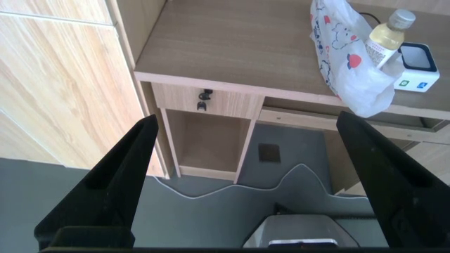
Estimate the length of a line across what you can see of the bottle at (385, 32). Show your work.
Physical span ≈ 5.9 cm
Opposite edges: (378, 25), (400, 45)
Apparent span = √((400 - 378)² + (45 - 25)²) = 30 px
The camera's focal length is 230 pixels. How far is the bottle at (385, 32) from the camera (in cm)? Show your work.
Distance = focal length · physical span / apparent span = 230 · 5.9 / 30 = 45.2 cm
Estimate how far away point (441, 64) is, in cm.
63.2
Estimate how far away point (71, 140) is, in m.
0.783
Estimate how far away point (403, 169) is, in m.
0.090
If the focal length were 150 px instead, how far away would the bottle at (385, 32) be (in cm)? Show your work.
Distance = focal length · physical span / apparent span = 150 · 5.9 / 30 = 29.5 cm
